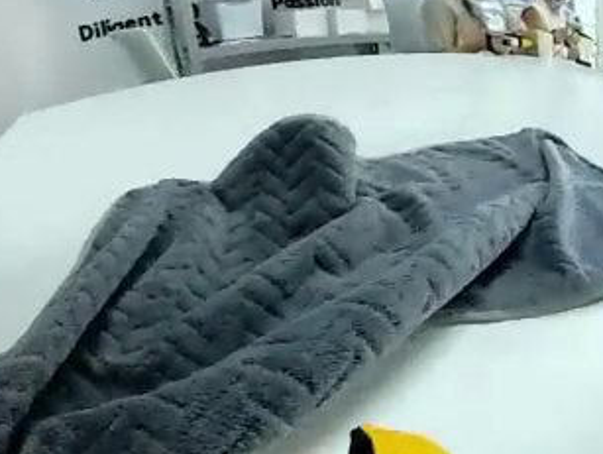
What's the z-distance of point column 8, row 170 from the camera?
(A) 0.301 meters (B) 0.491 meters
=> B
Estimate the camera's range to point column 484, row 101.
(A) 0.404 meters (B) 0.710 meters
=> B
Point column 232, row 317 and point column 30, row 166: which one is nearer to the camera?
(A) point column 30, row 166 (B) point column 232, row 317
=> B
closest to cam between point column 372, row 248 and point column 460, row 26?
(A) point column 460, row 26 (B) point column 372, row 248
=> B
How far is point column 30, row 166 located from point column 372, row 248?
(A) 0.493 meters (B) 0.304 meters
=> A
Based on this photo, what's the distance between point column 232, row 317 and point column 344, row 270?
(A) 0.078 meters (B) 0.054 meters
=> A
